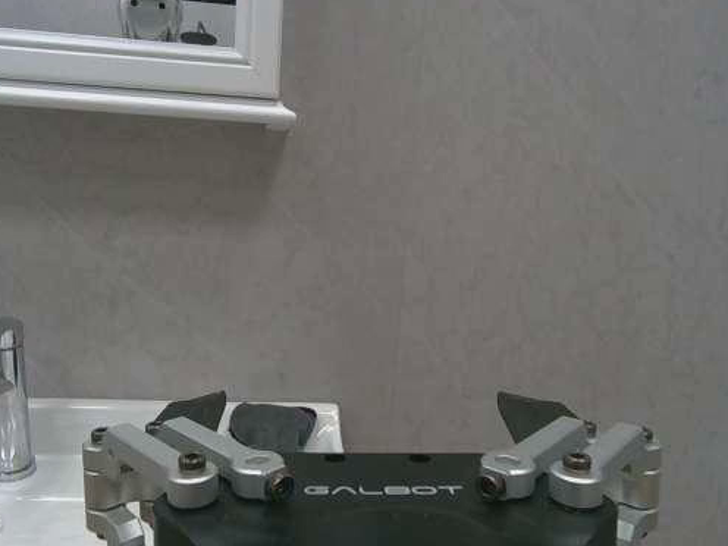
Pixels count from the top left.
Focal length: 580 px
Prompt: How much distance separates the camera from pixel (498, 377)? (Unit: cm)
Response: 83.8 centimetres.

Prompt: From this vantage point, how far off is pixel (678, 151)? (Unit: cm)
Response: 82.4 centimetres.

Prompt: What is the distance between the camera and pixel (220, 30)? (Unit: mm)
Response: 621 millimetres.

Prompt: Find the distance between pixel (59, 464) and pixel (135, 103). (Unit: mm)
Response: 455 millimetres.

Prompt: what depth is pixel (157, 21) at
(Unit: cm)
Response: 61.4 centimetres.

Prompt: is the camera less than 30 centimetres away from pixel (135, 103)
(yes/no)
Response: No.

